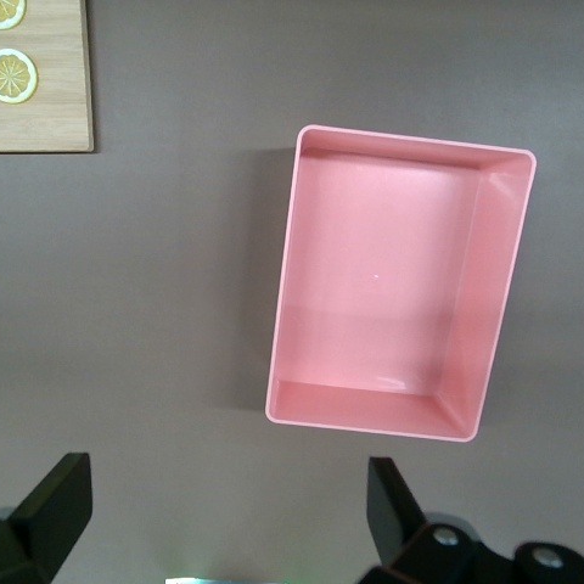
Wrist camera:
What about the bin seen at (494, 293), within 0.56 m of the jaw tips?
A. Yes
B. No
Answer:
A
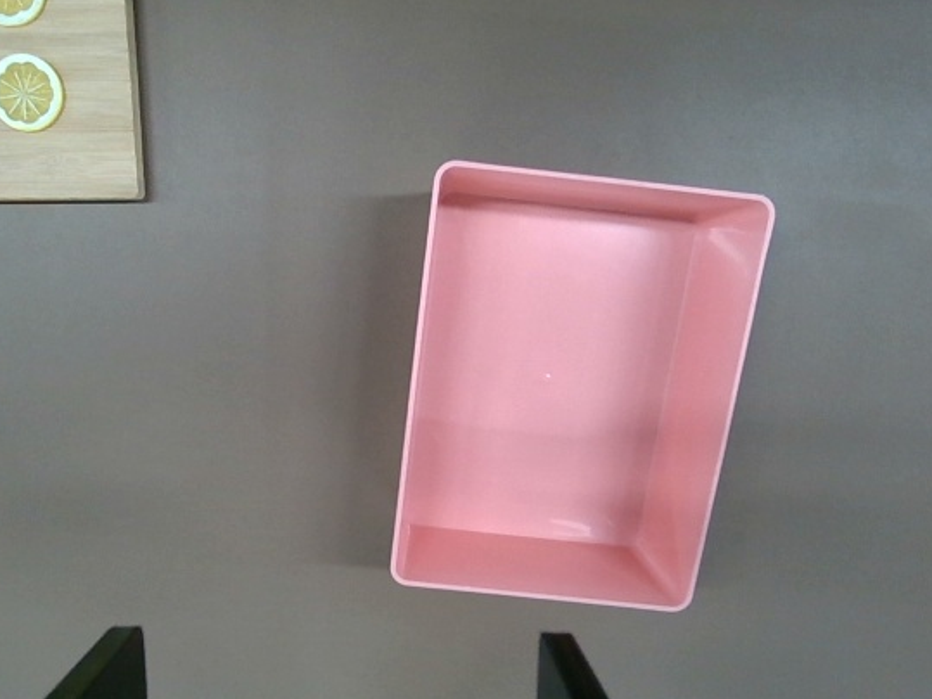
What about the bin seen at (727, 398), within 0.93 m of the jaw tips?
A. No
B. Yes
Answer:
B
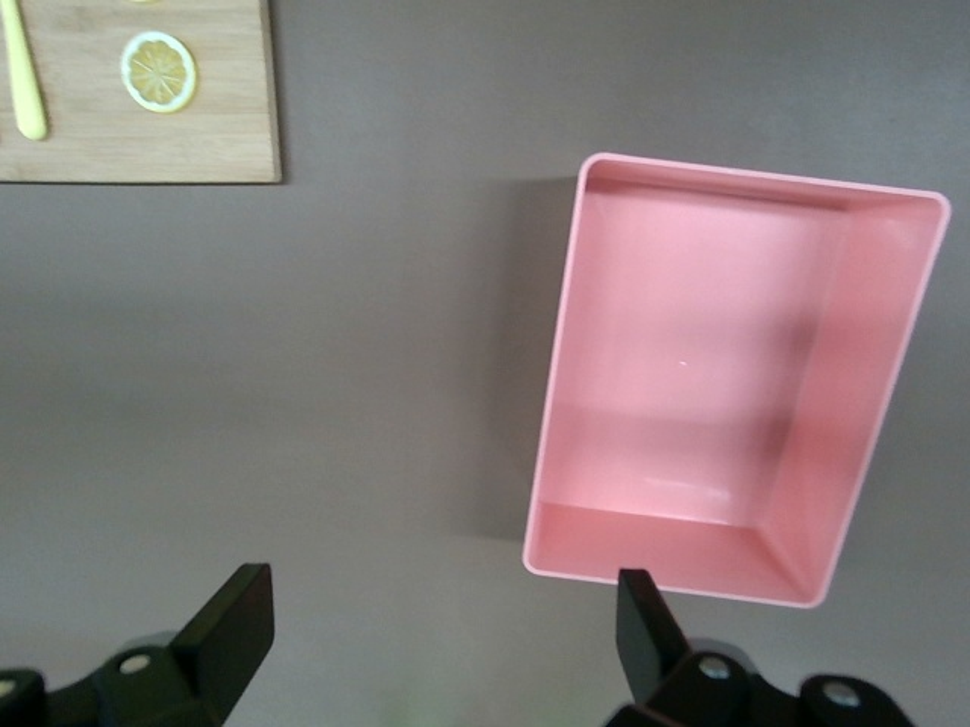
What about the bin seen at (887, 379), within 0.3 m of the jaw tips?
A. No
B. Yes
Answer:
A
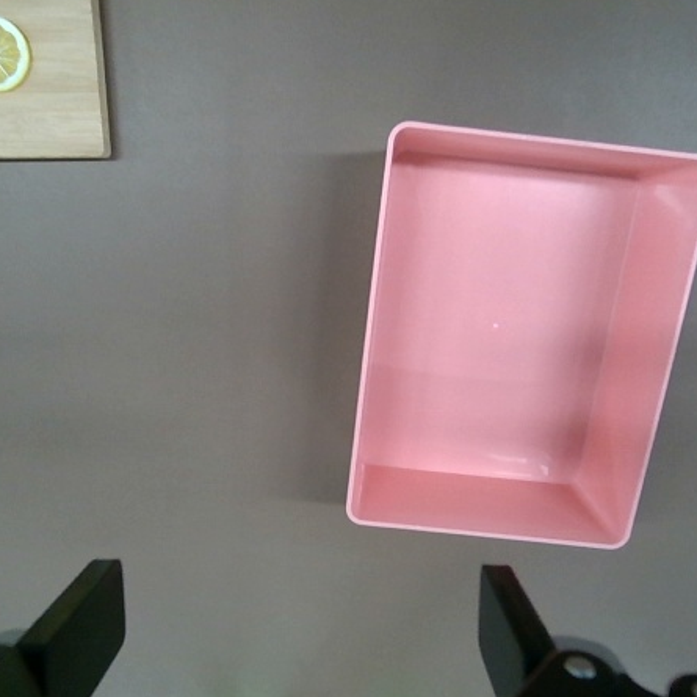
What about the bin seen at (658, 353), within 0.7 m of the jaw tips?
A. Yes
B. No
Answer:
A
